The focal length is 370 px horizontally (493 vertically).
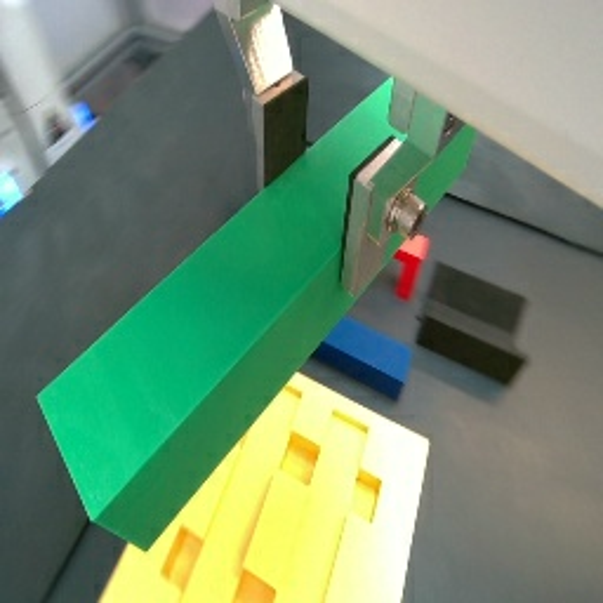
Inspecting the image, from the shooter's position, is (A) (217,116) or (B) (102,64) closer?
(A) (217,116)

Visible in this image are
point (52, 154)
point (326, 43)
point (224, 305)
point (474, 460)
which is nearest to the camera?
point (224, 305)

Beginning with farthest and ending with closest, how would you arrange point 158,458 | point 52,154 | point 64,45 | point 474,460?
point 64,45, point 52,154, point 474,460, point 158,458

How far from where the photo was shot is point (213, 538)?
33.5 centimetres

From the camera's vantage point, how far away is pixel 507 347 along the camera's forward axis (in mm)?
421

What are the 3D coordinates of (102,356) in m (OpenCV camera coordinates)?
(-0.064, 0.013, 0.122)

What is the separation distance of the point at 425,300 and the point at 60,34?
86.0 centimetres

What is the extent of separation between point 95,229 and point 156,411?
35.7 cm

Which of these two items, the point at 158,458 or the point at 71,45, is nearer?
the point at 158,458

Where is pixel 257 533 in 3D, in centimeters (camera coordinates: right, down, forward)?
(-3.3, 15.4, 32.8)

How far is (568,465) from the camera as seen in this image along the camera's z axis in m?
0.41

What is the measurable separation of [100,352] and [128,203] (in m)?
0.36

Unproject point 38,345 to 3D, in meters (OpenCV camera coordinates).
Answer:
(-0.254, 0.030, 0.362)

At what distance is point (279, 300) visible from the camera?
0.434 ft

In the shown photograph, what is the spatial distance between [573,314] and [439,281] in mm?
188

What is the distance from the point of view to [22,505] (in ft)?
1.12

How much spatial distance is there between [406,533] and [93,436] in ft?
0.98

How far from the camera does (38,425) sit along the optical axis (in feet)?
1.17

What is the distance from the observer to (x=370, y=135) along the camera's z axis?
0.17 m

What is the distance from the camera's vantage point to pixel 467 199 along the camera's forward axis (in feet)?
1.95

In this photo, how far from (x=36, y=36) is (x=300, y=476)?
0.51 m

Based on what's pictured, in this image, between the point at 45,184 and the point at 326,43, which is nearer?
the point at 45,184

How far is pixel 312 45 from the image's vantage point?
646 millimetres
